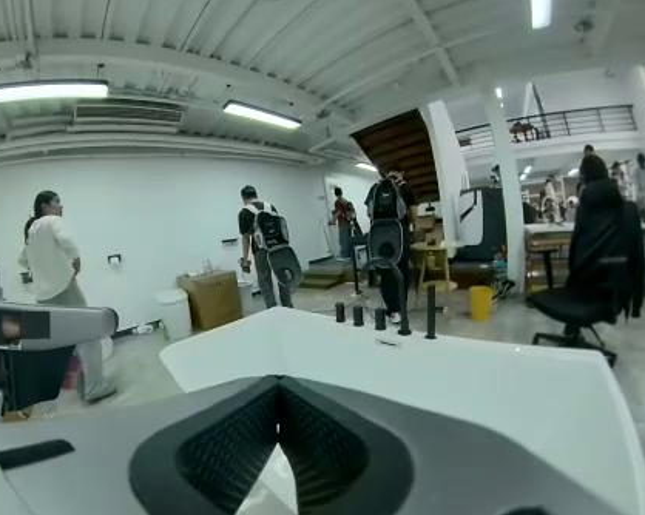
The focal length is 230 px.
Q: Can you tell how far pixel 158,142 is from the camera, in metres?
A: 2.291
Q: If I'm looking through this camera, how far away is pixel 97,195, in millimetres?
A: 2034
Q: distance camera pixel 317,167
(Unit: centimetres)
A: 513.1
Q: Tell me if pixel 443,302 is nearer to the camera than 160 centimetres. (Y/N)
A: N
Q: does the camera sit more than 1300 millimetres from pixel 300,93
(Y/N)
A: Y
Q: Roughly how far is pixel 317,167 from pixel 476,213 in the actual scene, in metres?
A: 3.366
